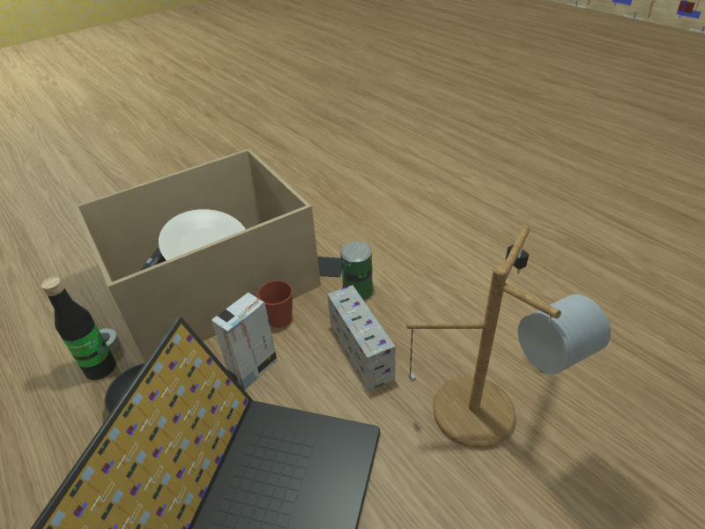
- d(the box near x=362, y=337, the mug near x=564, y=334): 38 cm
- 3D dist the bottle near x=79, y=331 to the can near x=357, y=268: 53 cm
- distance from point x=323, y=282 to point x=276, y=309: 18 cm
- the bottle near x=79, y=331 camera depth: 92 cm
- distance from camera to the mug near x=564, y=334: 64 cm
